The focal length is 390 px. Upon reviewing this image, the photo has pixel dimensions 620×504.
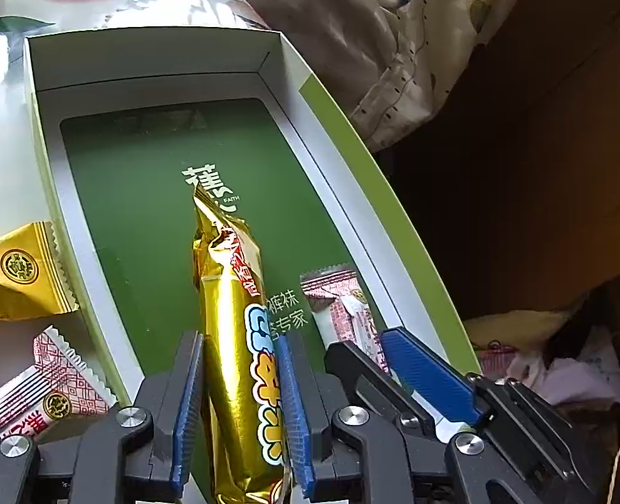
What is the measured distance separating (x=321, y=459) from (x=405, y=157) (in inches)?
33.44

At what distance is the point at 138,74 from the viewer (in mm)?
171

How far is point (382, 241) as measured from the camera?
0.659 feet

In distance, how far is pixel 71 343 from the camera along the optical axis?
0.378 feet

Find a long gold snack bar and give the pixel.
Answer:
[240,358]

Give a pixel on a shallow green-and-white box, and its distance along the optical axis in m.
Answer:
[372, 174], 0.193 m

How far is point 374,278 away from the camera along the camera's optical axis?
204 mm

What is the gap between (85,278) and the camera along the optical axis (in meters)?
0.125

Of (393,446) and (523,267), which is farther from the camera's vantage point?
(523,267)

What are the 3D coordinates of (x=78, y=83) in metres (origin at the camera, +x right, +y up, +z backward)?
(-0.110, 0.084, -0.151)

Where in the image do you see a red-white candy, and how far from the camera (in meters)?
(14, 414), 0.081 meters

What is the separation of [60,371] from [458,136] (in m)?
0.843

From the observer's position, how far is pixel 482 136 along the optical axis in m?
0.757

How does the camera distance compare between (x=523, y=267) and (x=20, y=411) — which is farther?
(x=523, y=267)

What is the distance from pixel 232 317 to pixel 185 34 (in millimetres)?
147

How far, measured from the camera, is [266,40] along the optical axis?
0.204 m

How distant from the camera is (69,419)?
0.307 feet

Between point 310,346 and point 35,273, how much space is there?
11.6cm

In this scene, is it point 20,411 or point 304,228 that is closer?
point 20,411

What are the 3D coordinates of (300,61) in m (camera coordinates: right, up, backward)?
(-0.002, 0.108, -0.202)
